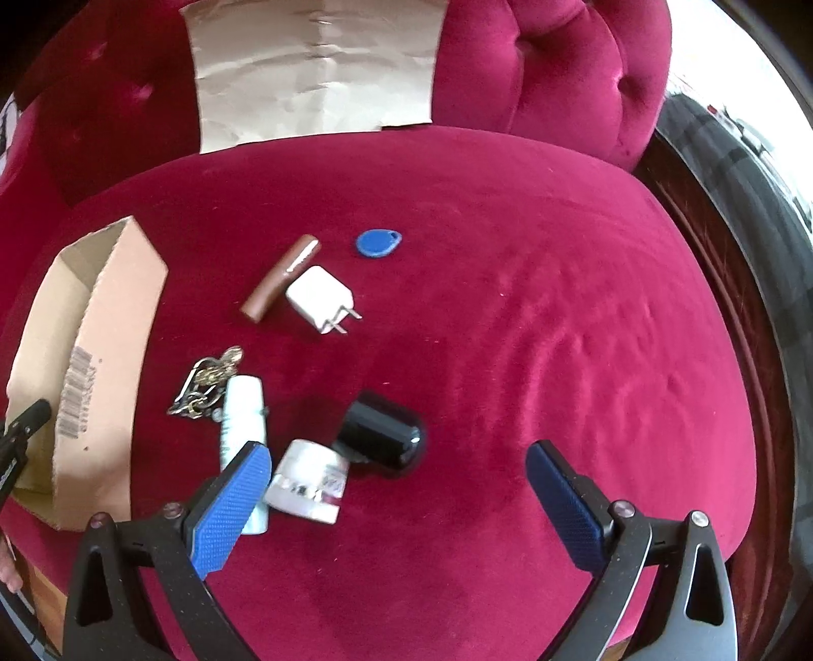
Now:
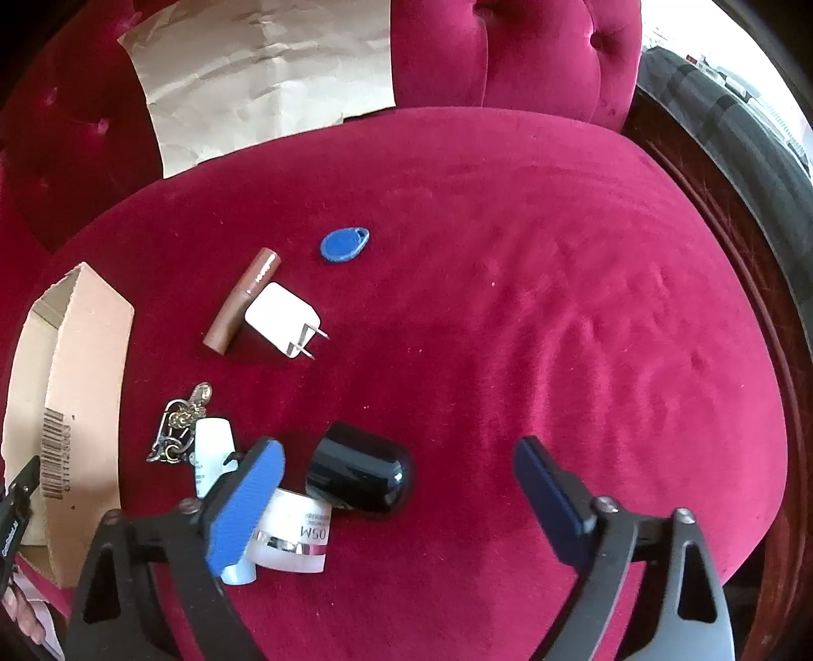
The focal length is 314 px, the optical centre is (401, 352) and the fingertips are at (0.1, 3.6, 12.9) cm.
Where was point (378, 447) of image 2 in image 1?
[401, 413]
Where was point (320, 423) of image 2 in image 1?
[346, 392]
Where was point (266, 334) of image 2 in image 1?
[304, 310]
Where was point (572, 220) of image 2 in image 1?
[577, 248]
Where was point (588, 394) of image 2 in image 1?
[573, 397]
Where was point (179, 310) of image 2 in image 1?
[214, 278]
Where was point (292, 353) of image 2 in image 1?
[325, 329]
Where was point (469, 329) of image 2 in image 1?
[479, 329]
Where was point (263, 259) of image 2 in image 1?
[304, 244]
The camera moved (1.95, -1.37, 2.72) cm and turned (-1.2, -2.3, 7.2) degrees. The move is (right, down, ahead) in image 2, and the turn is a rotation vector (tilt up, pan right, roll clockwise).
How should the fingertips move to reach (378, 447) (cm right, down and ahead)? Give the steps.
In image 1: (401, 413)
Lens distortion: small
With the camera's turn undone = (401, 413) rotated by (1.2, 2.3, -7.2) degrees = (421, 405)
Parallax in x = 421 - 378 = 43 px
Pixels from centre = 421 - 401 = 20 px
Depth = (focal length * move right - pixels from centre * move ahead) / parallax = (314 * 1.95 - 20 * 2.72) / 43 = (612.3 - 54.4) / 43 = 557.9 / 43 = 13.0 cm
Right of the camera ~ -1.0 cm
Down from the camera ~ 4.1 cm
From the fingertips = (right, down, depth) - fingertips = (-1.0, 4.1, 13.0) - (0.1, 3.6, 12.9) = (-1.1, 0.5, 0.1) cm
Between the fingers? yes
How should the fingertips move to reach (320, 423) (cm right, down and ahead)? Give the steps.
In image 1: (346, 392)
Lens distortion: small
With the camera's turn undone = (346, 392) rotated by (1.2, 2.3, -7.2) degrees = (364, 391)
Parallax in x = 364 - 320 = 44 px
Pixels from centre = 364 - 401 = -37 px
Depth = (focal length * move right - pixels from centre * move ahead) / parallax = (314 * 1.95 - (-37) * 2.72) / 44 = (612.3 - (-100.64)) / 44 = 712.94 / 44 = 16.2 cm
Right of the camera ~ -4.4 cm
Down from the camera ~ 3.8 cm
From the fingertips = (right, down, depth) - fingertips = (-4.4, 3.8, 16.2) - (0.1, 3.6, 12.9) = (-4.5, 0.2, 3.3) cm
Between the fingers? no
